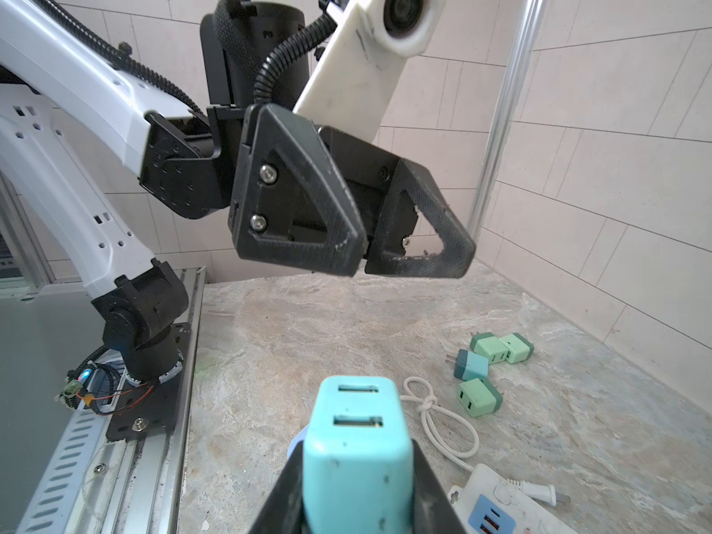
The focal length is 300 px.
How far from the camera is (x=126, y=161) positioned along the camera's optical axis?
0.238 metres

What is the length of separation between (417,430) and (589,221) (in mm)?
521

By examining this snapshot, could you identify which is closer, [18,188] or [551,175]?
[18,188]

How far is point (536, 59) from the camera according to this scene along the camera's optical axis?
0.700 metres

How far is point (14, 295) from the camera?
548 millimetres

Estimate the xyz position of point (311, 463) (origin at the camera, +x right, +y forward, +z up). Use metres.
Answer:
(-0.011, 0.073, -0.046)

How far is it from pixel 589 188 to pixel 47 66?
785 millimetres

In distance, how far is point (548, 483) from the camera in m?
0.339

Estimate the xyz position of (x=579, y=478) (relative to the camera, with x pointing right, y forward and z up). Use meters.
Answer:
(0.266, 0.348, -0.235)

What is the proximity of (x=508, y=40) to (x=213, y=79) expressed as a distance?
2.545 ft

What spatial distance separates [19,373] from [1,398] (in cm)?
4.3

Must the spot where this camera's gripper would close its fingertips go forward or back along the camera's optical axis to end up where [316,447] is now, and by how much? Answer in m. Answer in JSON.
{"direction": "back", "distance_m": 0.019}

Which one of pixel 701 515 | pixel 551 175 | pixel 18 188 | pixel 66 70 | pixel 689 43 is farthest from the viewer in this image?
pixel 551 175

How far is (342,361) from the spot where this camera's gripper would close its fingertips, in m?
0.399

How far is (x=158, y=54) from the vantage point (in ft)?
1.704

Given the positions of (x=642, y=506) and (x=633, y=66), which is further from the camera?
(x=633, y=66)

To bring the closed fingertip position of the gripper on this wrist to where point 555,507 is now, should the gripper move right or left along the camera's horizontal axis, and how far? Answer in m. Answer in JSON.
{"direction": "right", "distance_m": 0.219}

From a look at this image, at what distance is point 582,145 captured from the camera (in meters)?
0.614

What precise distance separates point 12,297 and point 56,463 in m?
0.424

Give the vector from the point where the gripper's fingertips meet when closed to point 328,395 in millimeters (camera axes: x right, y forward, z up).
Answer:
(-8, -2, 18)

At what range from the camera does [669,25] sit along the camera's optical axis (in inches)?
19.26

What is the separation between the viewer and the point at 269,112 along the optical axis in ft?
0.430

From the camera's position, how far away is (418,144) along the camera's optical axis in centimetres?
76.1

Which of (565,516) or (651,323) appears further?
(651,323)

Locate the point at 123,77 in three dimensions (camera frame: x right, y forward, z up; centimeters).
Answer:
(-18.1, 23.7, 13.7)

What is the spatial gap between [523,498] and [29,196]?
57.3 centimetres

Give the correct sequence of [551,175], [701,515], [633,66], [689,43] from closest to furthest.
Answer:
[701,515] < [689,43] < [633,66] < [551,175]
